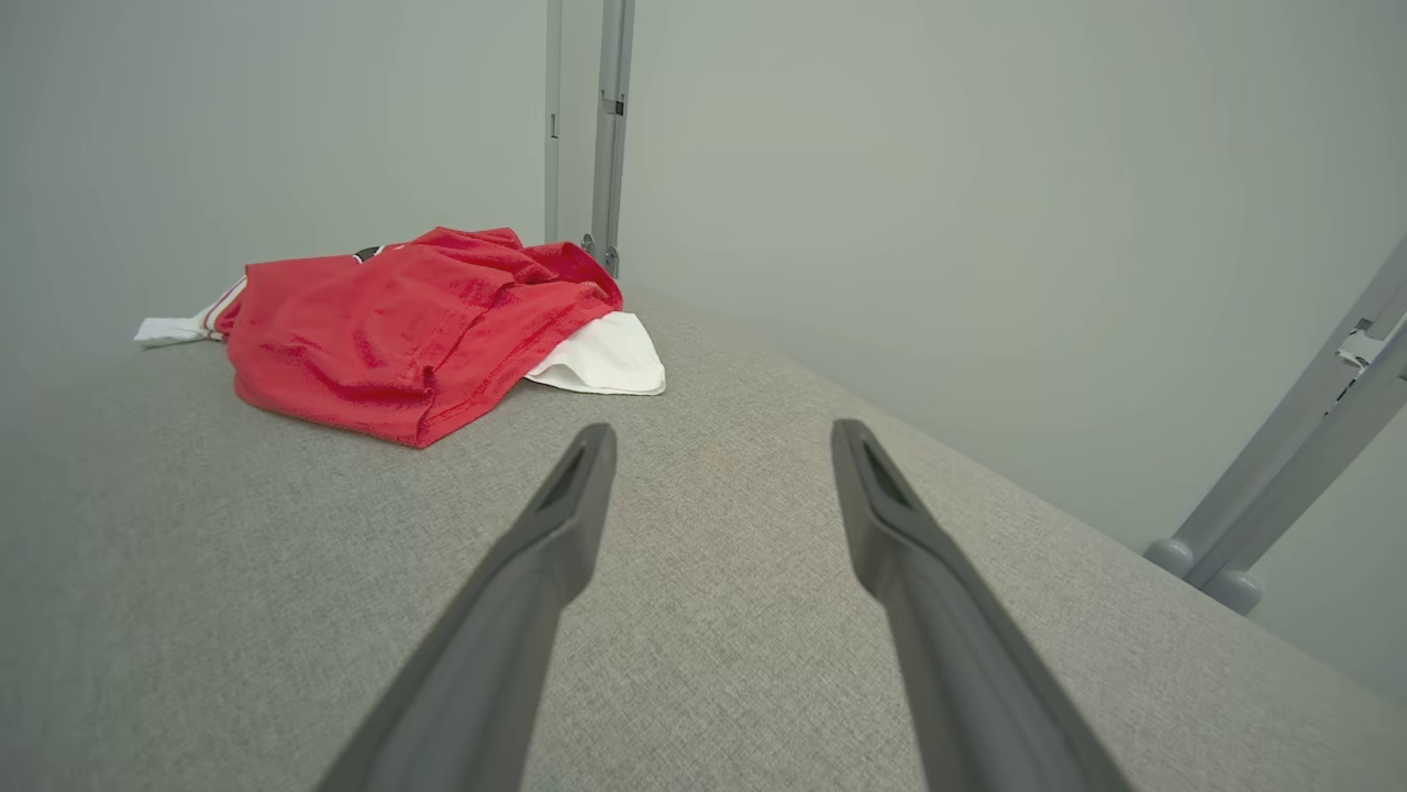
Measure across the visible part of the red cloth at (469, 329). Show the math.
Physical span ≈ 27.3 cm
Opposite edges: (236, 376), (621, 299)
Span in pixels = √((621 − 236)² + (376 − 299)²) = 393 px
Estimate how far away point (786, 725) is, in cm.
19.5
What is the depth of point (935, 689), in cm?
6.2
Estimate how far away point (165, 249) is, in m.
0.578
